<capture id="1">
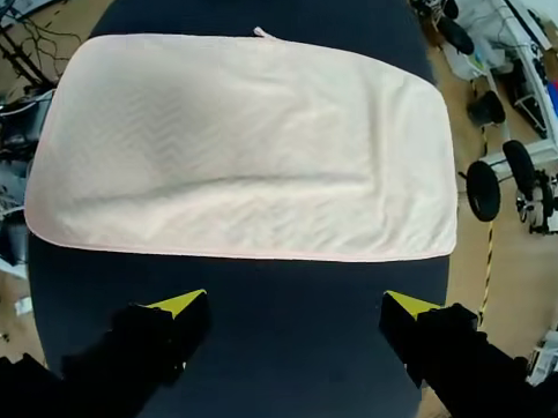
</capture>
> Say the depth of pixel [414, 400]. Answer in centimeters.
Roughly 29.1 cm
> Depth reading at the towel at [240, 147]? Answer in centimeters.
Roughly 28.9 cm
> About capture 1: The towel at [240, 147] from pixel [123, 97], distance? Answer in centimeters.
Roughly 19.7 cm
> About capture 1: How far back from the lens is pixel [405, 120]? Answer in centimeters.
Roughly 33.6 cm
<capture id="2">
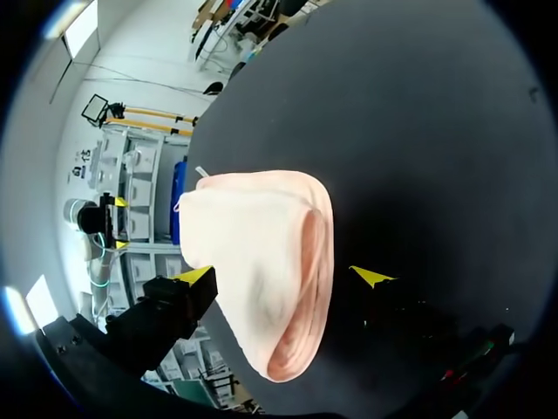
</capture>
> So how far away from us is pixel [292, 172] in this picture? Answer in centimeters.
Roughly 16.2 cm
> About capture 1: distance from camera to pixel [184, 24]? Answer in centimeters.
Roughly 29.6 cm
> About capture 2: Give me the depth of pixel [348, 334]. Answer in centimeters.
Roughly 10.5 cm
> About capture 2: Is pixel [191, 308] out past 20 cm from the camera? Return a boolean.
False
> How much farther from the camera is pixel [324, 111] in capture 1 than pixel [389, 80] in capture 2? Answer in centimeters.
22.3 cm
